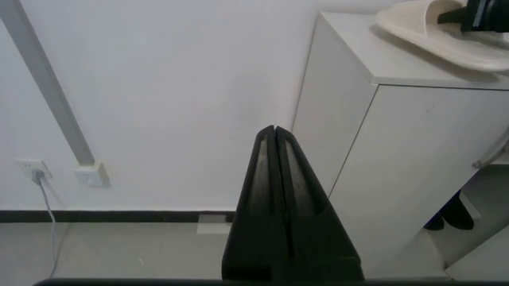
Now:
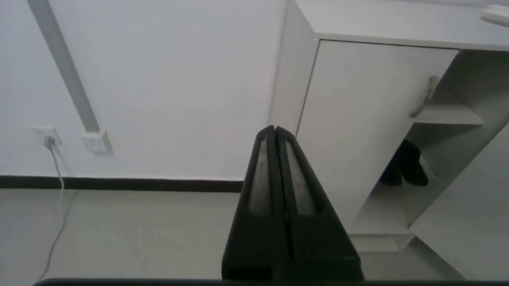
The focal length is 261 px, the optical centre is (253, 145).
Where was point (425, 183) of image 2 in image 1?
[471, 227]
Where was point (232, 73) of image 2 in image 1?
[246, 101]
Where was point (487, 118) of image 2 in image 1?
out of view
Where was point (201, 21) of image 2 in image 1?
[211, 44]
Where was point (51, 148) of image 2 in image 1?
[40, 183]
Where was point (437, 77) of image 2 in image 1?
out of view
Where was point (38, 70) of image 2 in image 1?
[21, 99]
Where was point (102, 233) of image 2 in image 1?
[99, 276]
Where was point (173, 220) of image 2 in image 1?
[178, 258]
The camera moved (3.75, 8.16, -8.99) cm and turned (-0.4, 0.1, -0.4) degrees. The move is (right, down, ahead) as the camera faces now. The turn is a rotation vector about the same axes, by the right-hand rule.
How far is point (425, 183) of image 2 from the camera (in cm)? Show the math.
Same point in image 1: (471, 227)
Lens distortion: small
Corrected for the turn = (471, 227) rotated by (0.4, -0.1, 0.4) degrees = (469, 226)
Parallax in x = 469 − 425 = 44 px
Pixels from centre = 469 − 253 = 216 px
Depth = (focal length × move right − pixels from centre × move ahead) / parallax = (261 × 3.75 − 216 × (-8.99)) / 44 = (978.75 − (-1941.84)) / 44 = 2920.59 / 44 = 66.4 cm
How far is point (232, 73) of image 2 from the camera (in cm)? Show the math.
Same point in image 1: (246, 101)
Lens distortion: small
Corrected for the turn = (246, 101) rotated by (0.4, -0.1, 0.4) degrees = (246, 99)
Parallax in y = 99 − 73 = 26 px
Pixels from centre = 99 − 145 = -46 px
Depth = (focal length × move down − pixels from centre × move ahead) / parallax = (261 × 8.16 − (-46) × (-8.99)) / 26 = (2129.76 − 413.54) / 26 = 1716.22 / 26 = 66.0 cm
